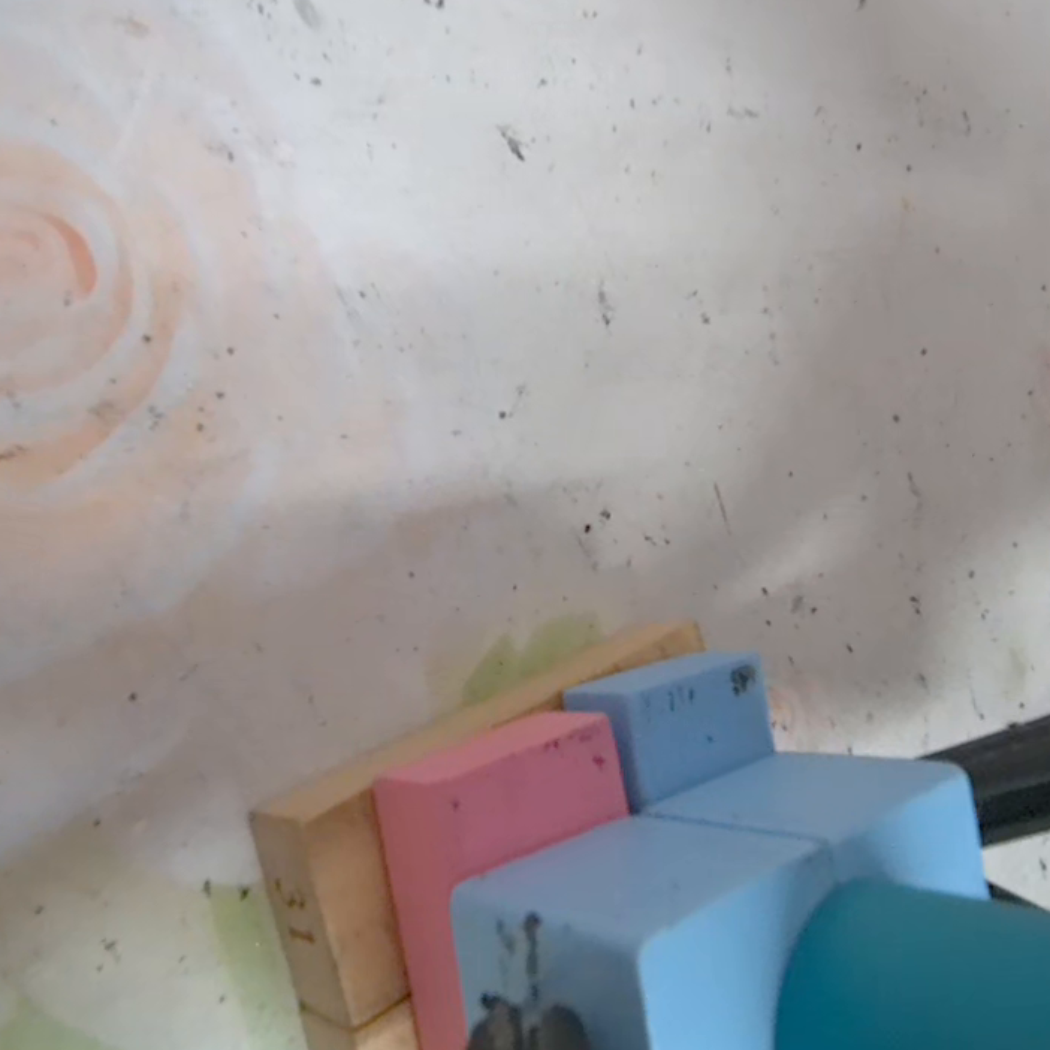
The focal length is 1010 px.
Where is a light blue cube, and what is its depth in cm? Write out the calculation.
Position in the image: (881, 808)
Edge pixels: (678, 794), (979, 832)
Apparent size = √((979 - 678)² + (832 - 794)²) = 303 px
Real size ≈ 3.7 cm
Distance from the camera = focal length · real size / apparent size = 1010 · 3.7 / 303 = 12.3 cm
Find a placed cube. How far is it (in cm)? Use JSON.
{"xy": [681, 708], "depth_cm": 13.8}
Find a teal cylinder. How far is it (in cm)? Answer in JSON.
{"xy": [950, 1007], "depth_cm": 8.7}
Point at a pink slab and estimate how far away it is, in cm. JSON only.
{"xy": [522, 788], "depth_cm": 12.1}
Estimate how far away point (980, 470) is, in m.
0.259
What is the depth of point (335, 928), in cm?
12.0
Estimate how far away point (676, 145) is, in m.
0.201
